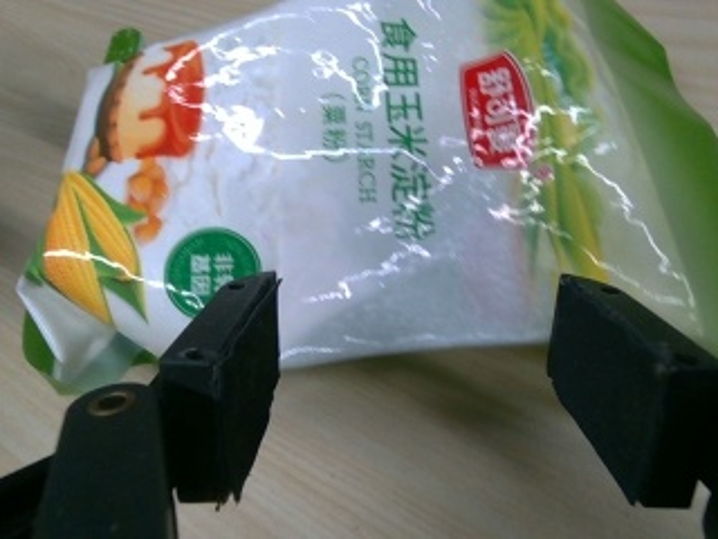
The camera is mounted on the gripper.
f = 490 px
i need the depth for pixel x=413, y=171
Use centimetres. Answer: I'd estimate 13.3 centimetres.
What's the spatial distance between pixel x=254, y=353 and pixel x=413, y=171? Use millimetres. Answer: Roughly 74 millimetres in a straight line.
